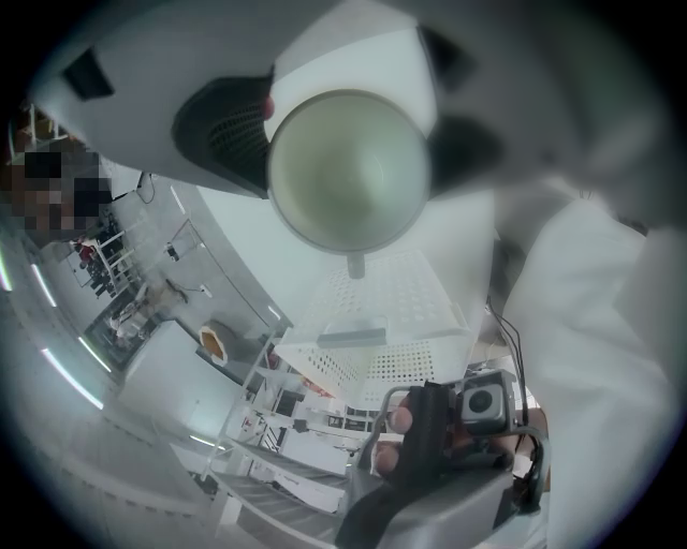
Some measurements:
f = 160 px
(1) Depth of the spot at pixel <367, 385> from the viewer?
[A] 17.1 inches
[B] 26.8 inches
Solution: A
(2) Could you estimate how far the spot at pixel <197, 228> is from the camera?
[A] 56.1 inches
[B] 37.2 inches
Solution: A
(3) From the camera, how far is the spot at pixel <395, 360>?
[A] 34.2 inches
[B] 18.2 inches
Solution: B
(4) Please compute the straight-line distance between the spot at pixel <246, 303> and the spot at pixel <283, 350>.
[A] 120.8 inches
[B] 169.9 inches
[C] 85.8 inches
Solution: C
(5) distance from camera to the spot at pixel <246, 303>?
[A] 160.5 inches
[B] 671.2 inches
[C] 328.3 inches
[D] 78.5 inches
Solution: D
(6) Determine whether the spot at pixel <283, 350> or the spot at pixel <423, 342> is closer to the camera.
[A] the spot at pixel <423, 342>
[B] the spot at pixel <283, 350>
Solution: B
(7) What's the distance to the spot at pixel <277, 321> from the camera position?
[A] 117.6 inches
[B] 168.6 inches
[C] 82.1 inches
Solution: C
